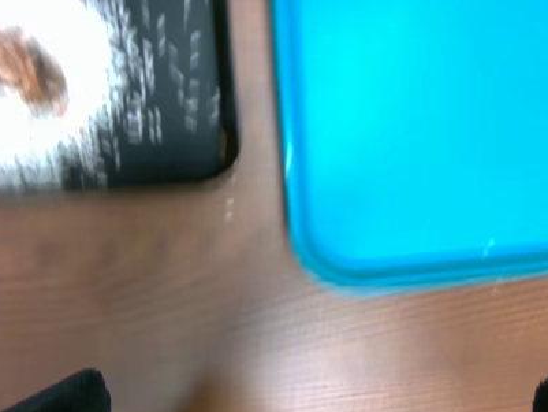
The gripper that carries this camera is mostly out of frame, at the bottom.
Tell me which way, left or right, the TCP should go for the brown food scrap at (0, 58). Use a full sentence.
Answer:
To bring the tool in line with the brown food scrap at (0, 58), nudge it left.
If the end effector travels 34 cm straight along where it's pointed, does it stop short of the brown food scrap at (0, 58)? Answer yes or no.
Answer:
no
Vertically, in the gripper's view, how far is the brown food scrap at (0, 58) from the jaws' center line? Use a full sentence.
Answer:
According to the wrist camera, the brown food scrap at (0, 58) sits relative to the claw's center line at 5.3 cm up.
